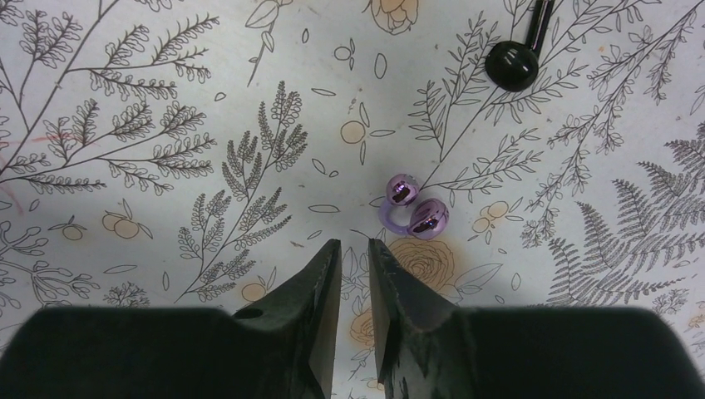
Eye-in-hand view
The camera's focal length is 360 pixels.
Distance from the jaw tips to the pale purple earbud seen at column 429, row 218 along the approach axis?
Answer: Approximately 0.9 cm.
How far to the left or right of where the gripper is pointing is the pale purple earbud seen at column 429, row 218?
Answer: From here, 3.1 cm to the right.
